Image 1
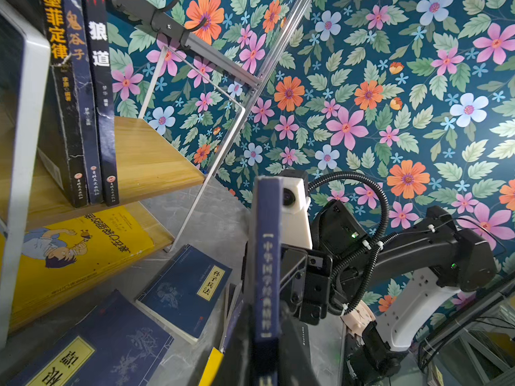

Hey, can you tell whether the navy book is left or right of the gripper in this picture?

Left

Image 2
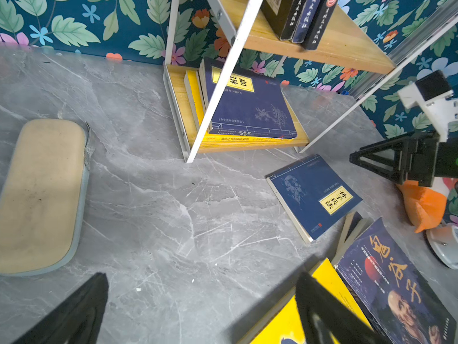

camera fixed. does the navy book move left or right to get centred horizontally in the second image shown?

Left

